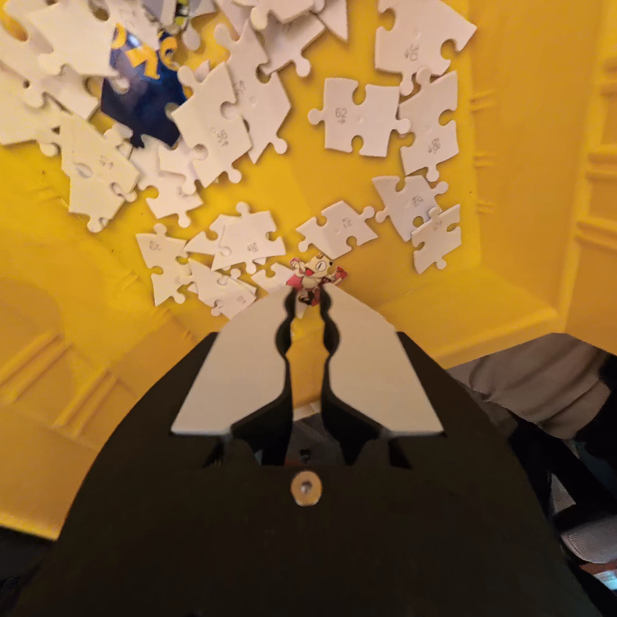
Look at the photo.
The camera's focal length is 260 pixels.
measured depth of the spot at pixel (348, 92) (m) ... 0.104
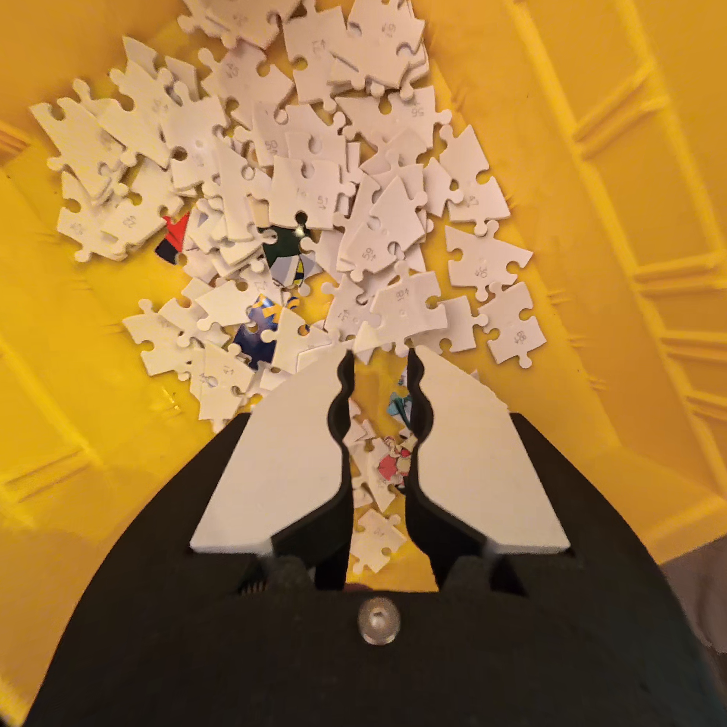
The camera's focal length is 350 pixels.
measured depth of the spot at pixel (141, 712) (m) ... 0.040
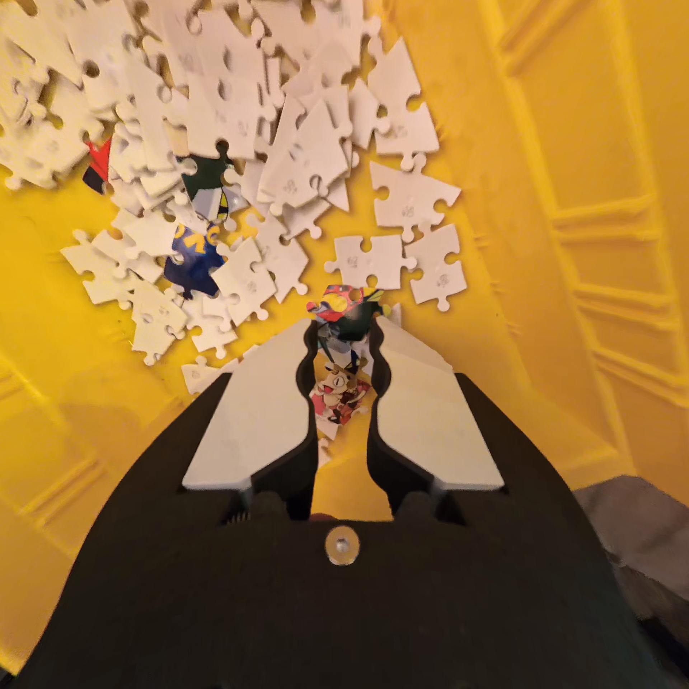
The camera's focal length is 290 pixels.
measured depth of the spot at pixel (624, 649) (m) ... 0.041
